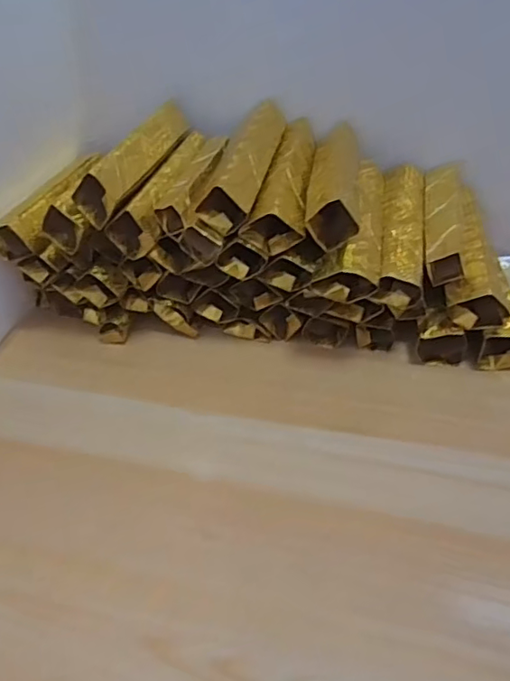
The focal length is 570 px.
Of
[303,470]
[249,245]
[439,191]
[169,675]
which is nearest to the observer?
[169,675]

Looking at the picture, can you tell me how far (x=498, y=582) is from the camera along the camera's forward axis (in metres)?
0.286

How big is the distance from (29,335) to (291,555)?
280 millimetres

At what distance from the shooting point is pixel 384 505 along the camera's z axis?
319 millimetres

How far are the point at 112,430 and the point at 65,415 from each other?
0.039 m

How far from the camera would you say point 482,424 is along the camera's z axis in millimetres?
362

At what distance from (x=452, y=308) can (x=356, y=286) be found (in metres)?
0.068

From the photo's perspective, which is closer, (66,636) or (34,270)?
(66,636)

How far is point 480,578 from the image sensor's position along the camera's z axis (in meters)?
0.288

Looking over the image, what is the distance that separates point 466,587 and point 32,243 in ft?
1.124

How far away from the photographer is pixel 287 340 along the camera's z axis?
16.66 inches

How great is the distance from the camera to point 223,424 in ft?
1.181

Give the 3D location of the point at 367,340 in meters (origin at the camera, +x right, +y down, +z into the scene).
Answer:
(0.081, -0.001, 0.409)

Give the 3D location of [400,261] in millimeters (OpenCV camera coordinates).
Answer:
(94, -51, 368)

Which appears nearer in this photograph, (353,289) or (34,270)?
(353,289)

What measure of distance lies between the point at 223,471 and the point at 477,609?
5.81 inches

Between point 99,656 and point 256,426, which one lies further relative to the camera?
point 256,426

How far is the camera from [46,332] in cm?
45.5

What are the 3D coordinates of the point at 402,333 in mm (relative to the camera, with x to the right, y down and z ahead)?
(105, -5, 410)

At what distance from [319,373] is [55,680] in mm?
235

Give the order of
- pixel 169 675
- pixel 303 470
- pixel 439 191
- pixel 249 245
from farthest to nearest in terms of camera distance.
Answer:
pixel 439 191
pixel 249 245
pixel 303 470
pixel 169 675

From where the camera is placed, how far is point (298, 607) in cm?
28.0

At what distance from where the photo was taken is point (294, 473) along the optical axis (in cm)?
33.1
